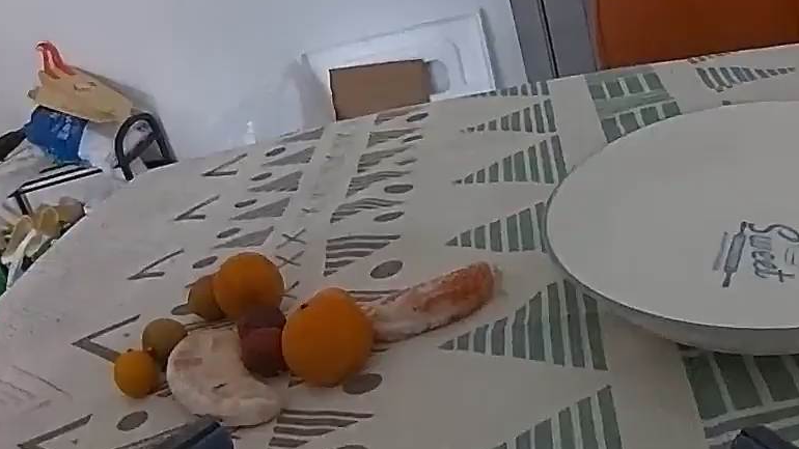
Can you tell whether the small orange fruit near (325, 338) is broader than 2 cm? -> yes
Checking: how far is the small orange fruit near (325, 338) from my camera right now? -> approx. 34.0 cm
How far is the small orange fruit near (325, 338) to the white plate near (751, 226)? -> approx. 21.3 cm
